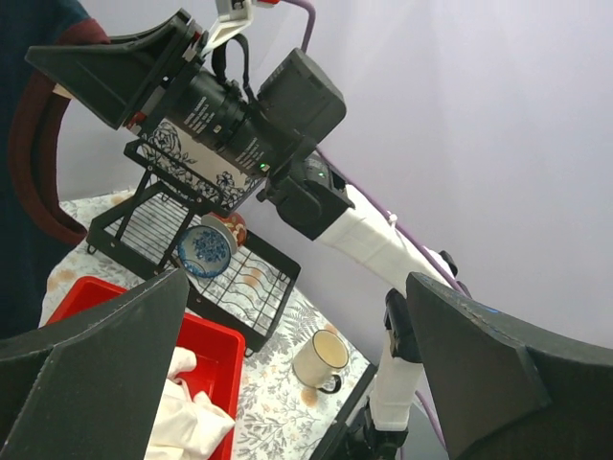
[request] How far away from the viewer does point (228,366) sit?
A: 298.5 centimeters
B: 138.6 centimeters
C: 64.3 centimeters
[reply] C
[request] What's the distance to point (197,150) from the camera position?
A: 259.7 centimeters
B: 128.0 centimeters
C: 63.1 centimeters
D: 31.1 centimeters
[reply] C
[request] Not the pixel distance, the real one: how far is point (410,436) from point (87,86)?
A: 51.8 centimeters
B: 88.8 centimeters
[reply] B
